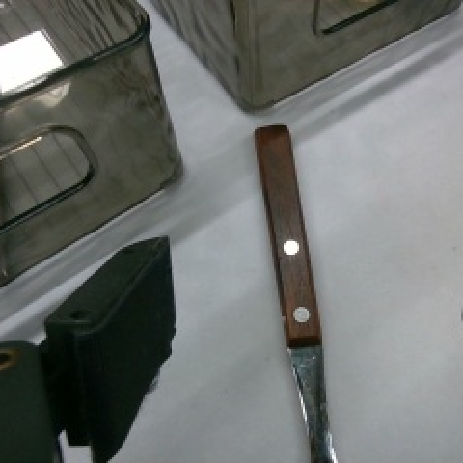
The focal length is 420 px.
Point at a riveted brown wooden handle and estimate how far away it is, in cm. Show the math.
Pixel: (274, 149)
Opposite edges: (270, 239), (304, 233)
Apparent size = sqrt((304 - 270)^2 + (239 - 233)^2) = 35 px
True size: about 1.4 cm
Distance from the camera = focal length * true size / apparent size = 420 * 1.4 / 35 = 16.8 cm
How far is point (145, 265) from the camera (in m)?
0.084
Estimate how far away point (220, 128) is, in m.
0.200
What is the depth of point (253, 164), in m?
0.192
